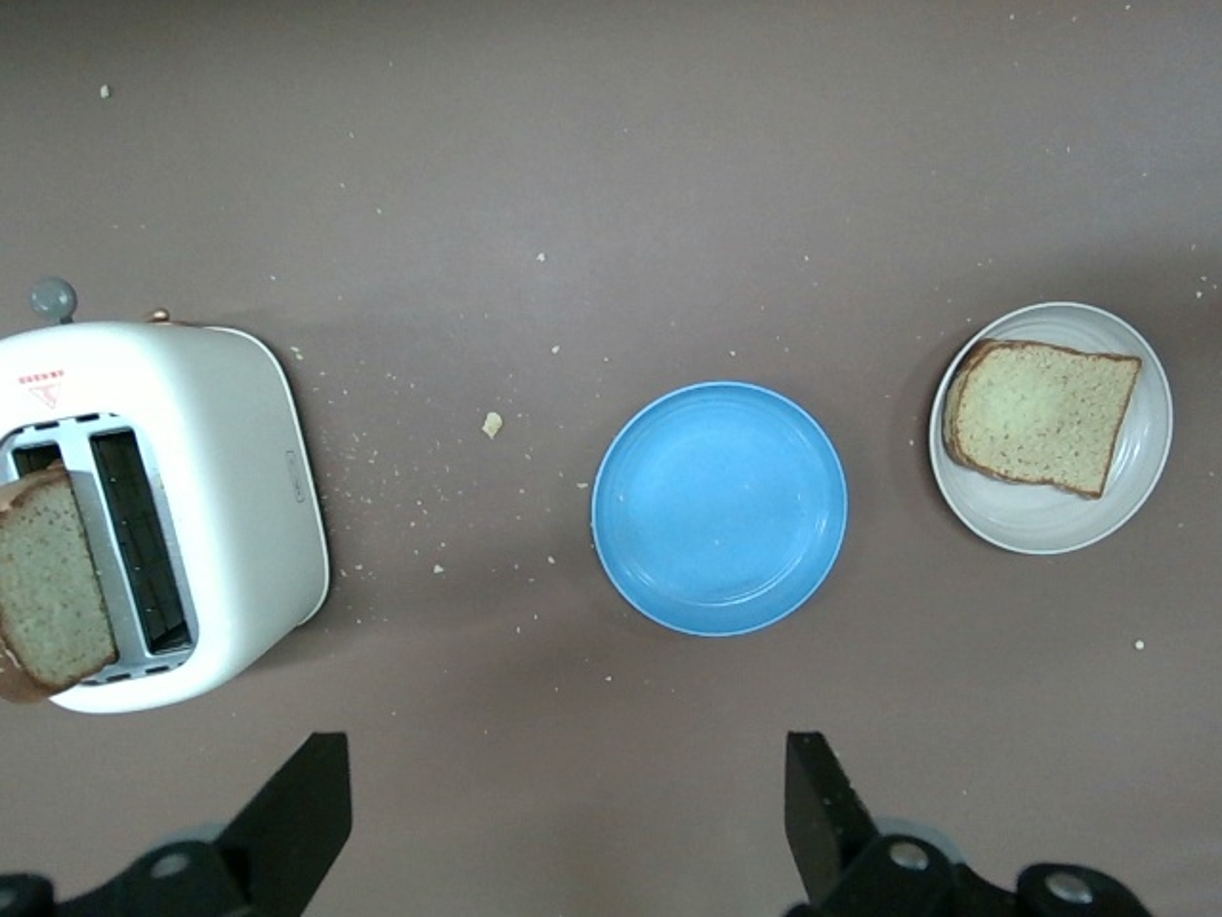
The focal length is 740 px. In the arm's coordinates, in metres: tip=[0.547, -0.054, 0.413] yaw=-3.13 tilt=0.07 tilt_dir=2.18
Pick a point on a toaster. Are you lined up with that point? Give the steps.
Toaster: pixel (167, 419)
Spot straight below the gripper: (581, 465)
Offset right in the image ≈ -0.227 m
Offset up in the image ≈ 0.056 m
Image right, in the arm's axes = (cos(yaw), sin(yaw)) = (cos(-3.13), sin(-3.13)) = (-1.000, -0.012)
Image up, in the arm's axes = (-sin(yaw), cos(yaw)) = (0.012, -1.000)
Move = offset right × image right + offset up × image up = -0.227 × (-1.000, -0.012) + 0.056 × (0.012, -1.000) = (0.228, -0.053) m
Goal = tip + move = (0.547, -0.054) + (0.228, -0.053) = (0.775, -0.107) m
Distance to move = √(0.228² + (-0.053)²) = 0.234 m
Lined up (within 0.02 m)? 0.234 ≥ 0.02, so no
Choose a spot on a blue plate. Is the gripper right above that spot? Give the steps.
Blue plate: pixel (718, 514)
Spot straight below the gripper: (581, 465)
Offset right in the image ≈ 0.108 m
Offset up in the image ≈ -0.041 m
Image right, in the arm's axes = (cos(yaw), sin(yaw)) = (cos(-3.13), sin(-3.13)) = (-1.000, -0.012)
Image up, in the arm's axes = (-sin(yaw), cos(yaw)) = (0.012, -1.000)
Move = offset right × image right + offset up × image up = 0.108 × (-1.000, -0.012) + (-0.041) × (0.012, -1.000) = (-0.108, 0.040) m
Goal = tip + move = (0.547, -0.054) + (-0.108, 0.040) = (0.439, -0.014) m
Distance to move = √((-0.108)² + 0.040²) = 0.115 m
Lined up (within 0.02 m)? 0.115 ≥ 0.02, so no
